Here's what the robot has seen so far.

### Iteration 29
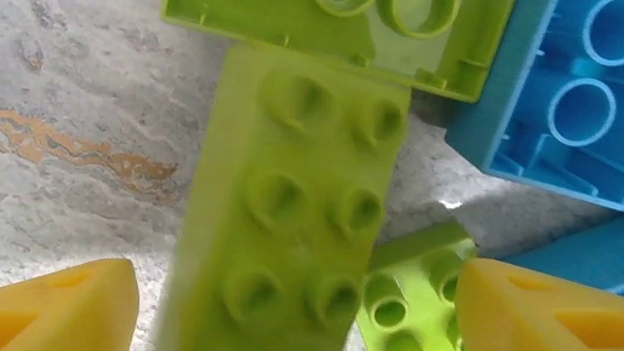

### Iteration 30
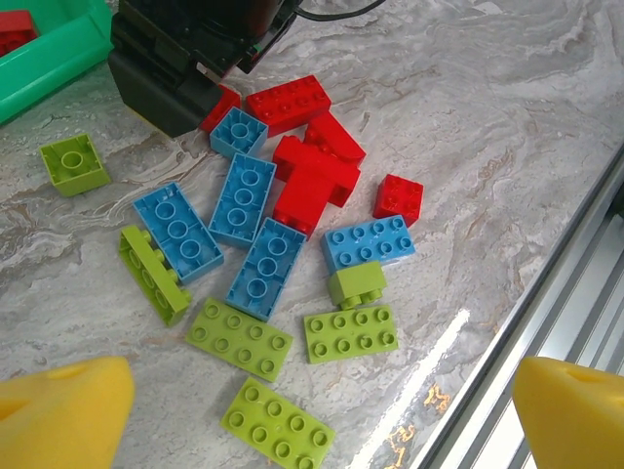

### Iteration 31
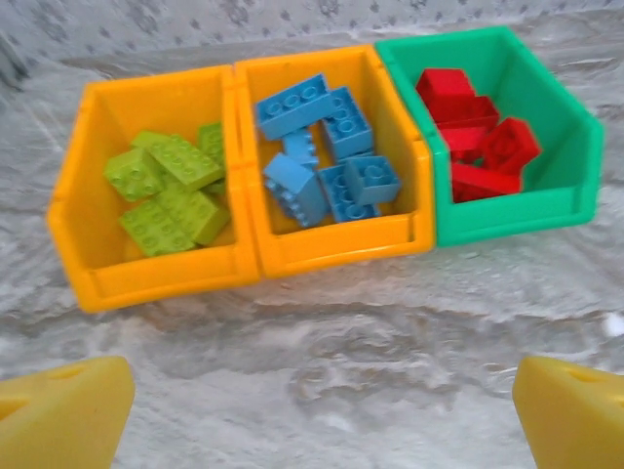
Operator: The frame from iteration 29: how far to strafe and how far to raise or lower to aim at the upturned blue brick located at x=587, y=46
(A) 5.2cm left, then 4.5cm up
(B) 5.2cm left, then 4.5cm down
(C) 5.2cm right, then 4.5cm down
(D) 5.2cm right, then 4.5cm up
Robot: (D)
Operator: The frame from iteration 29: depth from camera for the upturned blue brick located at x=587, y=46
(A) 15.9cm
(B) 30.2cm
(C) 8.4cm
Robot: (C)
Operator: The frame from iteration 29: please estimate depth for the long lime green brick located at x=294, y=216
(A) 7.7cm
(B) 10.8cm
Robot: (A)
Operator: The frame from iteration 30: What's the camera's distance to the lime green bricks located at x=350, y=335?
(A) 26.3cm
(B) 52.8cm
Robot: (A)
